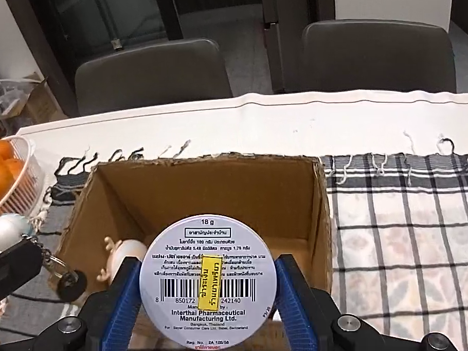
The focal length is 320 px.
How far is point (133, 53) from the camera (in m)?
0.648
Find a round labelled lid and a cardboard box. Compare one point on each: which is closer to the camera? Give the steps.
Round labelled lid: at (206, 274), depth ~ 10.5 cm
Cardboard box: at (277, 195), depth ~ 32.0 cm
Compare the depths: 10.5 < 32.0
Closer: round labelled lid
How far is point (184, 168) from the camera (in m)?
0.312
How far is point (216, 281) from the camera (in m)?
0.105
